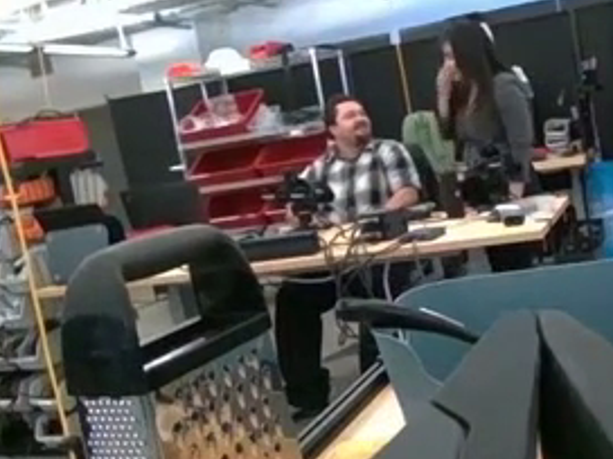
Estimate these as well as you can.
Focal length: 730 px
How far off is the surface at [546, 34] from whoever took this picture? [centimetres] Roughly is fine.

Around 382cm.

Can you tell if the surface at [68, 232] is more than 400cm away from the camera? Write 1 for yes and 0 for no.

0

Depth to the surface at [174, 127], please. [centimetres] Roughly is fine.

Around 537cm.

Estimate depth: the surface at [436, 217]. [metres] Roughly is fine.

Around 2.64m.

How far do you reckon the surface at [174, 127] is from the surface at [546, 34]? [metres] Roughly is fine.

Around 2.70m.

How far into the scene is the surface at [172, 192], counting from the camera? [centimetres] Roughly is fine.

Around 330cm.

